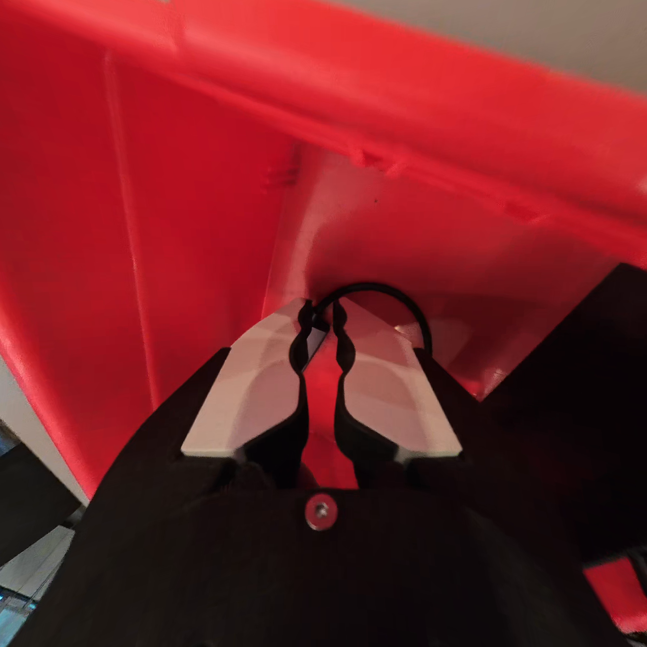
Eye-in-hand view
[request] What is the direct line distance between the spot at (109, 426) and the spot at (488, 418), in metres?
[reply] About 0.109 m, straight-line.
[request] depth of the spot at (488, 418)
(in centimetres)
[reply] Roughly 7.0 cm from the viewpoint.
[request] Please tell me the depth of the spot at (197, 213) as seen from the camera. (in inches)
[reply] About 3.0 in from the camera.
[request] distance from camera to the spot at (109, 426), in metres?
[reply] Maybe 0.084 m.
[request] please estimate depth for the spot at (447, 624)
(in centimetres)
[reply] The camera is 3.8 cm from the spot at (447, 624).
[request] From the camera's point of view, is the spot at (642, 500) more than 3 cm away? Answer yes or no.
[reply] yes
